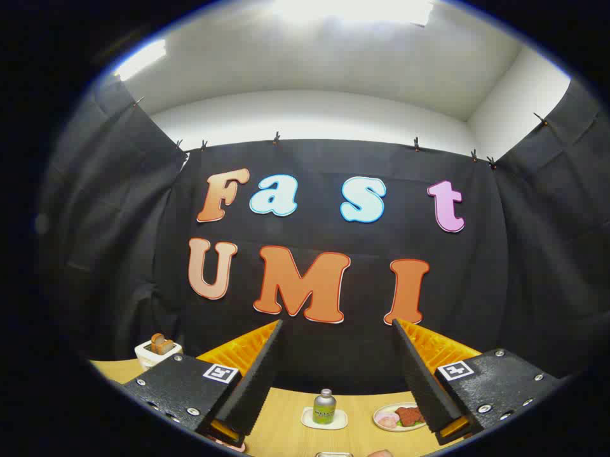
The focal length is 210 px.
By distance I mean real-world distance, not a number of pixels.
Query: How far apart, point to point, are the spot at column 424, row 296 and the spot at column 448, row 158? Tell me briefly.
Result: Just about 799 mm.
Query: What's the distance to the spot at column 169, row 268 from the camera position? Tell me briefly.
Result: Estimated at 901 mm.
Query: Which is the more distant of the spot at column 424, row 282 and the spot at column 448, row 158? Answer in a sentence.
Result: The farther one is the spot at column 448, row 158.
Query: How far off is the spot at column 467, row 332 from whoever took this picture? Answer in a sentence.
Result: It's 523 mm away.
